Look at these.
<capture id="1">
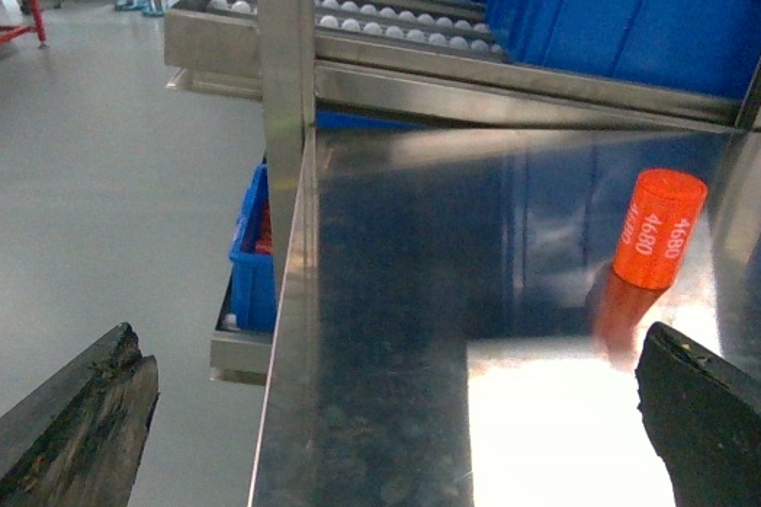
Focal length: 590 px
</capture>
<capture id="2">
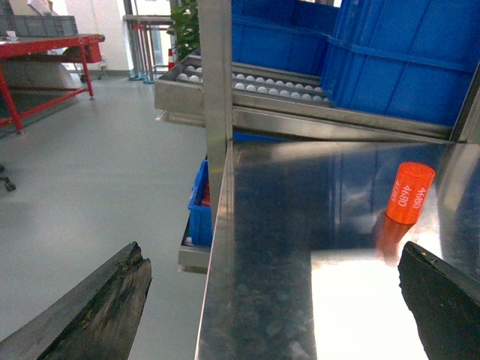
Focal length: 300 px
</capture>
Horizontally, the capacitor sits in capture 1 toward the right.
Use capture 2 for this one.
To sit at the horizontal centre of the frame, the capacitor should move left.
